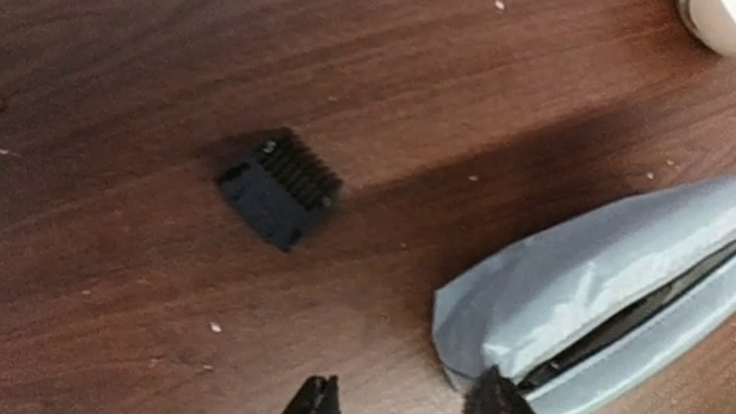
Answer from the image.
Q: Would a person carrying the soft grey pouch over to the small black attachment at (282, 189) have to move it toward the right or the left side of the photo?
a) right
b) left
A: b
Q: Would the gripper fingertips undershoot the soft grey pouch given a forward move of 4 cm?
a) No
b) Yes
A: b
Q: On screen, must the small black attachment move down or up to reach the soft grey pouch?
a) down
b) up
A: a
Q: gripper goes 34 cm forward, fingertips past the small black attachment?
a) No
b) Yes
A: b
